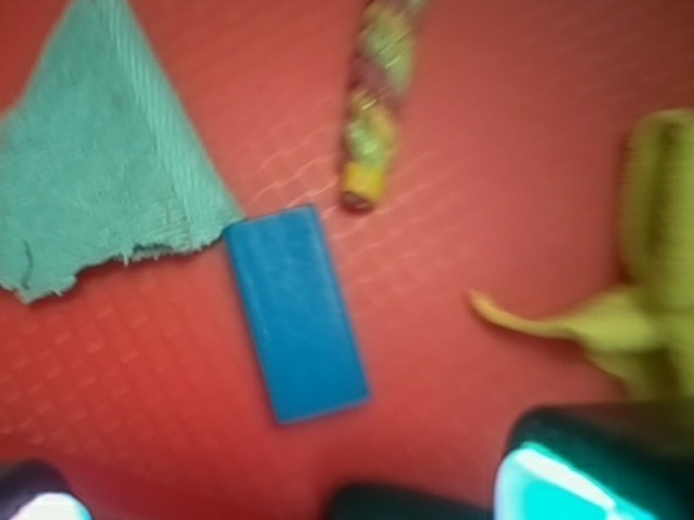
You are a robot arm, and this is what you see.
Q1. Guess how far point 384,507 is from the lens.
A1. That's 15.4 cm.

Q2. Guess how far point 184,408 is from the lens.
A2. That's 16.9 cm.

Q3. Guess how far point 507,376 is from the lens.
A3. That's 18.2 cm.

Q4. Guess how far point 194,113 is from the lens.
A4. That's 18.5 cm.

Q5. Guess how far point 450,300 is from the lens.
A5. That's 18.5 cm.

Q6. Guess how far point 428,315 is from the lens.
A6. That's 18.3 cm.

